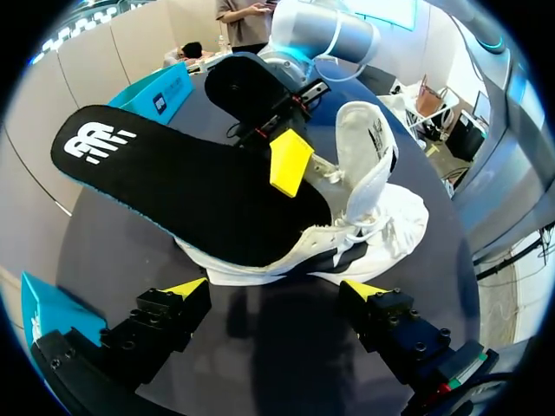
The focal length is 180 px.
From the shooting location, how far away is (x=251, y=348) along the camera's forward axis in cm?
16.1

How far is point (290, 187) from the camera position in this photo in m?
0.113

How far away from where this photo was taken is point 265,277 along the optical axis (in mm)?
189

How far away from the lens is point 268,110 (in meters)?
0.153

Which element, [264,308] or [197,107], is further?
[197,107]

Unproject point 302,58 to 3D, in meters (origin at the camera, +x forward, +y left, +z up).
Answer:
(0.214, -0.042, 0.246)

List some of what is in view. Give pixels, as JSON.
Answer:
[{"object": "insole", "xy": [174, 191]}, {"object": "shoe", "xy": [373, 209]}]

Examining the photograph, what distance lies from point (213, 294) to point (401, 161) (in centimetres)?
38.8

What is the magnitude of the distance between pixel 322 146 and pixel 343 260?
219mm

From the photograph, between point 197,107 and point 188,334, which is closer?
point 188,334

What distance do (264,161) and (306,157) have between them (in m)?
0.029

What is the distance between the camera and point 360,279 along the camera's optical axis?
179mm

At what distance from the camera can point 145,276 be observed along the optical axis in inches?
8.07

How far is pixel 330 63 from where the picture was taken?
65.6 centimetres

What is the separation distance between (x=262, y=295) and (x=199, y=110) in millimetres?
495

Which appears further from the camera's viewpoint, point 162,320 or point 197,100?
point 197,100

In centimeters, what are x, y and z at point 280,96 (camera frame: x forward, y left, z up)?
(14.6, -0.4, 10.8)

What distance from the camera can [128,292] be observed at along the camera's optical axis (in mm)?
191
